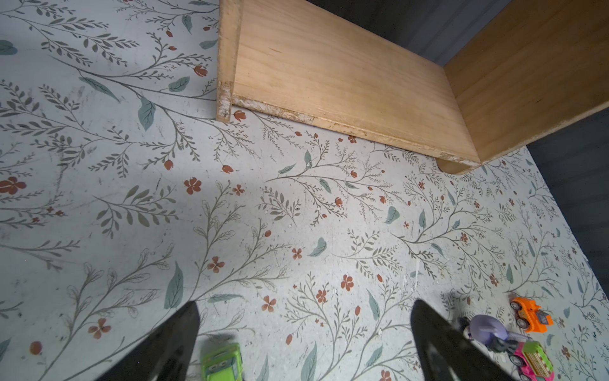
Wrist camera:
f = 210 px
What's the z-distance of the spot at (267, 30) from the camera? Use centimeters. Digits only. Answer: 25.3
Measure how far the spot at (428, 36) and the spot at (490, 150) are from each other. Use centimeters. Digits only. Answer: 33.0
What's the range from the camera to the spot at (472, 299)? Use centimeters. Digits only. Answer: 31.5
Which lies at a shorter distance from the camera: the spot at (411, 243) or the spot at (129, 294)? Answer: spot at (129, 294)
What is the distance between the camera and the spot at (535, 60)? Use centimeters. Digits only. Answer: 28.5
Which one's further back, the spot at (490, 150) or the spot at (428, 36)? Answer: spot at (428, 36)
